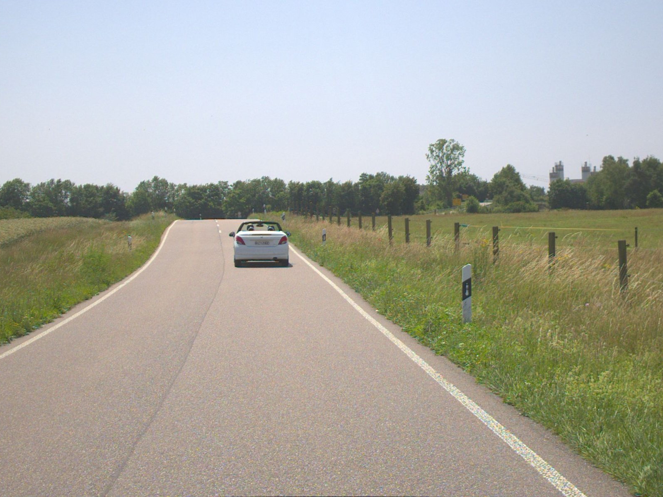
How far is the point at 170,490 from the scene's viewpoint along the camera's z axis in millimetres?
8346

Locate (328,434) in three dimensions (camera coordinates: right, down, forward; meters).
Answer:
(-0.02, 1.37, 10.54)

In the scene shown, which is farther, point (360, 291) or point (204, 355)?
point (360, 291)

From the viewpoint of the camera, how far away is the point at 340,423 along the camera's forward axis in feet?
36.7

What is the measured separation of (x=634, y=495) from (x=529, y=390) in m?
3.96

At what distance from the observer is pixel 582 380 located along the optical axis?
39.6 feet

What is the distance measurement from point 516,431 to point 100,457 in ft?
10.4

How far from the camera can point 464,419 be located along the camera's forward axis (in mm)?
11305

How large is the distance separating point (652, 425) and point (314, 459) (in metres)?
2.42

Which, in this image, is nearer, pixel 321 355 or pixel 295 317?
pixel 321 355

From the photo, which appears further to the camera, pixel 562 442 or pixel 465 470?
pixel 562 442

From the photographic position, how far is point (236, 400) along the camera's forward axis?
1265cm

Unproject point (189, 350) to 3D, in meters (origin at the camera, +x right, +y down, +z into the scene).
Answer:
(-1.78, 1.27, 17.73)

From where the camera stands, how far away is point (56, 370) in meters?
16.3

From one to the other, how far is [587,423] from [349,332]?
10421mm

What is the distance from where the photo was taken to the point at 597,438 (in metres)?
9.62

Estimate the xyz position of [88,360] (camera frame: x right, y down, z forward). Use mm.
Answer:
(-2962, 1351, 17310)

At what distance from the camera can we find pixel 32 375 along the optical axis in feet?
52.1

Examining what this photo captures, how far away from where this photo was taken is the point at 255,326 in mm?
21581

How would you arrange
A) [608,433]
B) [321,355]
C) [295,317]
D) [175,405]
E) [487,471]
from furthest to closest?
[295,317], [321,355], [175,405], [608,433], [487,471]

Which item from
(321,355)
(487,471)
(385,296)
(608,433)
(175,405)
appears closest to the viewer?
(487,471)

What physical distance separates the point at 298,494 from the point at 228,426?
2.87m

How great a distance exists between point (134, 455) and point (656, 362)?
6.35m
